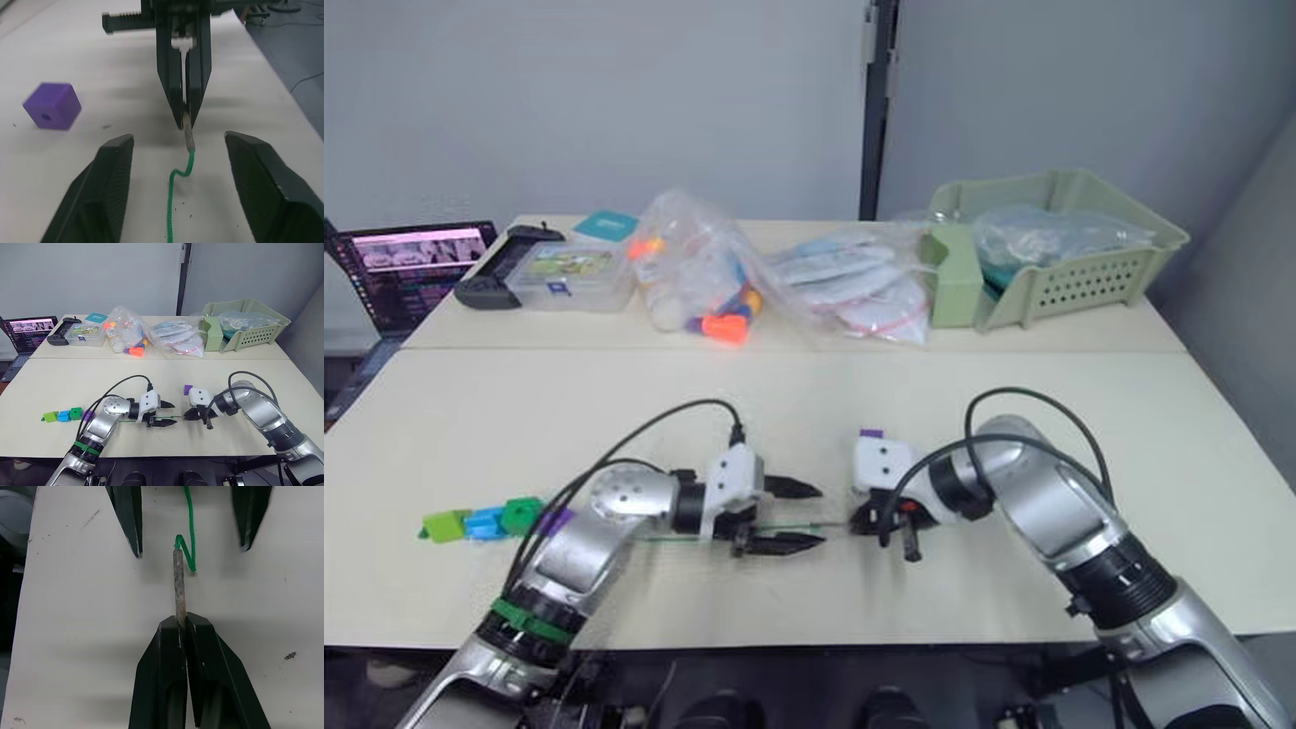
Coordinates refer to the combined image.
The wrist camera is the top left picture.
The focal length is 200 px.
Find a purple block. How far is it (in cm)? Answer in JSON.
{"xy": [52, 105], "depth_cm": 15.0}
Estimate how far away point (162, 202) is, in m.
0.119
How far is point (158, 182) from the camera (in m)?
0.127
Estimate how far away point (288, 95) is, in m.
0.185
